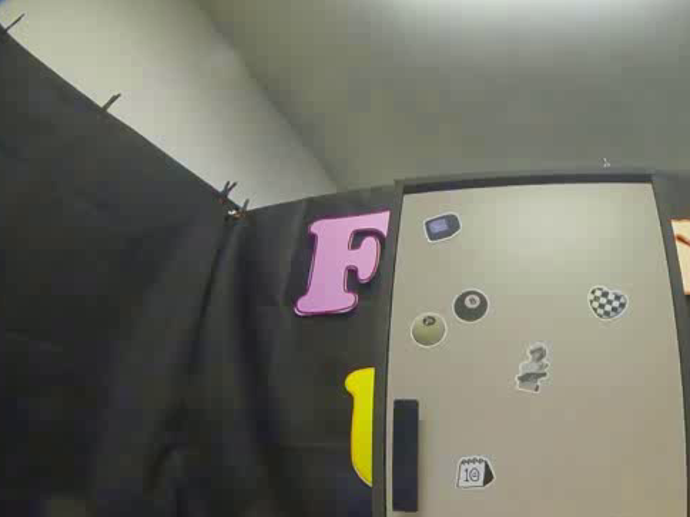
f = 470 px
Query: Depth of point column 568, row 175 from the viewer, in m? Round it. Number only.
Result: 0.6
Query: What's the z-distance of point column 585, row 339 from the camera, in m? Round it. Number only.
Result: 0.5
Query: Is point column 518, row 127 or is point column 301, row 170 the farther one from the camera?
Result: point column 301, row 170
